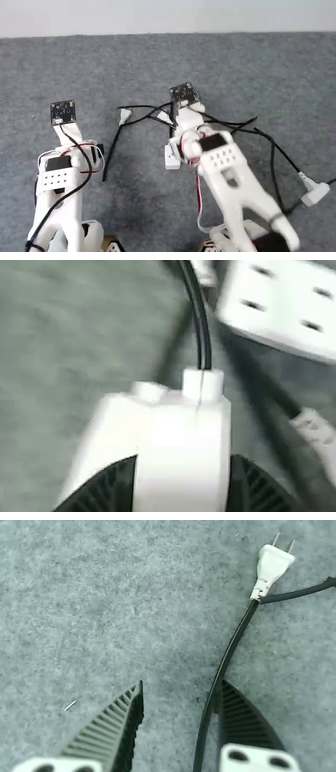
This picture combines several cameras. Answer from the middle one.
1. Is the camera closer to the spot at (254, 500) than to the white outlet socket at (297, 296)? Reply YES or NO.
YES.
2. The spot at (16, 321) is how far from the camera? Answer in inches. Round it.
Approximately 7 in.
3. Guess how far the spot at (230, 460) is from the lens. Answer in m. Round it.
About 0.12 m from the camera.
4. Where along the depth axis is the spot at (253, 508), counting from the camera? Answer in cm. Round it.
Looks like 11 cm.
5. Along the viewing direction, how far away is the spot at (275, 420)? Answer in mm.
I'd say 175 mm.
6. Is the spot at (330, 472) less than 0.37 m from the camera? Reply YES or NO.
YES.
